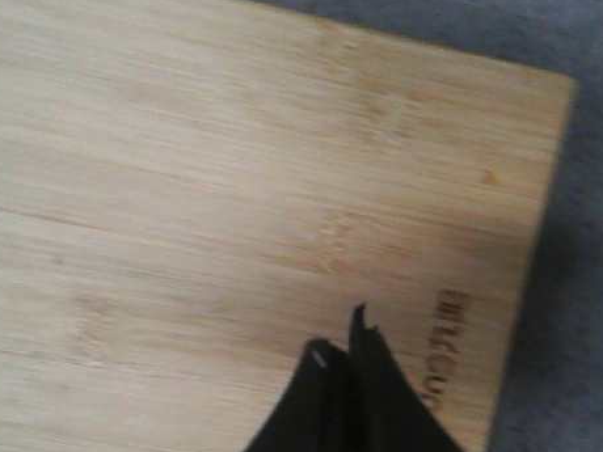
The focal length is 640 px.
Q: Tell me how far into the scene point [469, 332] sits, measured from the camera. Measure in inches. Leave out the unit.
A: 8.8
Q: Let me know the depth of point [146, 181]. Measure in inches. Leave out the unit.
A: 8.6
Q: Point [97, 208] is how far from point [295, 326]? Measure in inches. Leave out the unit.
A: 3.0
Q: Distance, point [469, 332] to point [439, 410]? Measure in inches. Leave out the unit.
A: 1.1
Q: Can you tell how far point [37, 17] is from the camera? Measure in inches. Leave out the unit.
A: 8.5
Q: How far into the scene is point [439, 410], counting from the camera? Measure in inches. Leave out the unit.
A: 8.8
